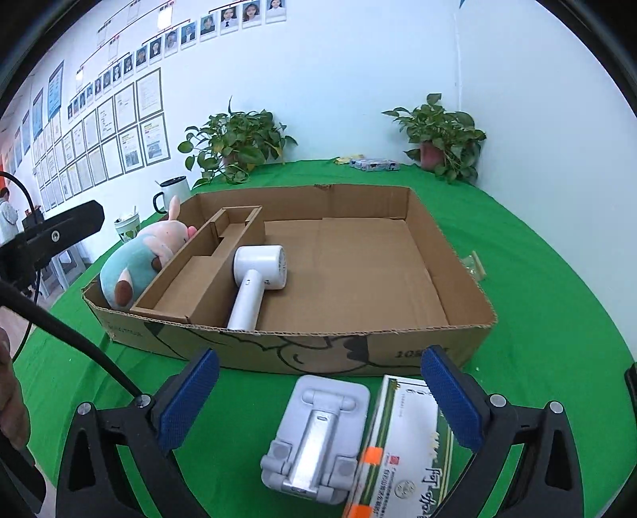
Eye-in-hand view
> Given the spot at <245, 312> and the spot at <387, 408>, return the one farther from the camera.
the spot at <245, 312>
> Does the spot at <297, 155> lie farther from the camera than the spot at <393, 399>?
yes
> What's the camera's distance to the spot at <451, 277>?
about 25.3 centimetres
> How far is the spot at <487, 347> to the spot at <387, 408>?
about 16.3 centimetres
